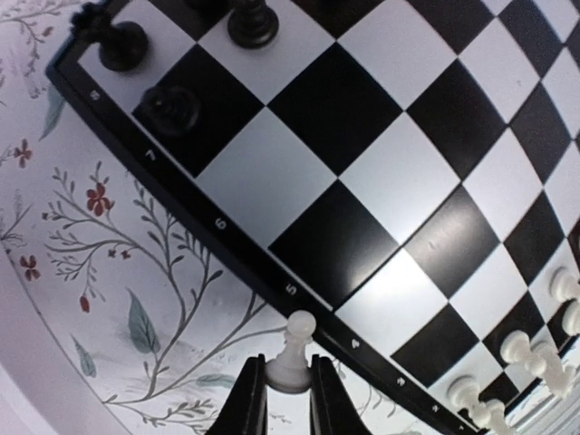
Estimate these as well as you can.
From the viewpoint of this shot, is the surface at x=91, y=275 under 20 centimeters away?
yes
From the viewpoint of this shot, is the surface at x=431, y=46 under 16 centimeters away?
yes
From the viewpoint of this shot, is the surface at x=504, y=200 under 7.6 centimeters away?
no
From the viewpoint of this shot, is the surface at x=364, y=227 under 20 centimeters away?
yes
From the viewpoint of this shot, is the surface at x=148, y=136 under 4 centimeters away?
no
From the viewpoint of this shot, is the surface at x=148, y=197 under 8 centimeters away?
no
